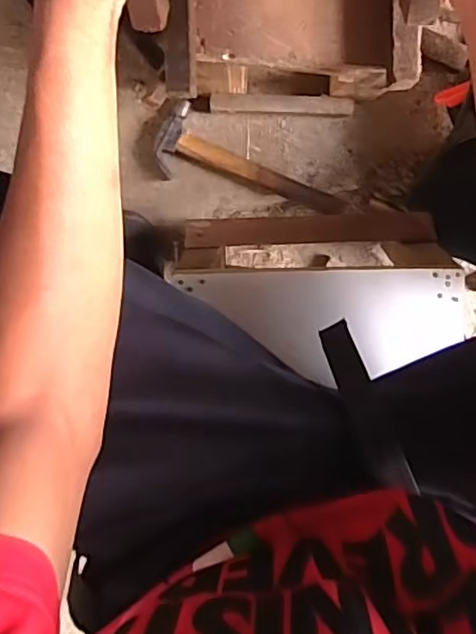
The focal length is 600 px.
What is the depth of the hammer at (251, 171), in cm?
73.5
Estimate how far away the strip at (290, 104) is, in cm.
70.4
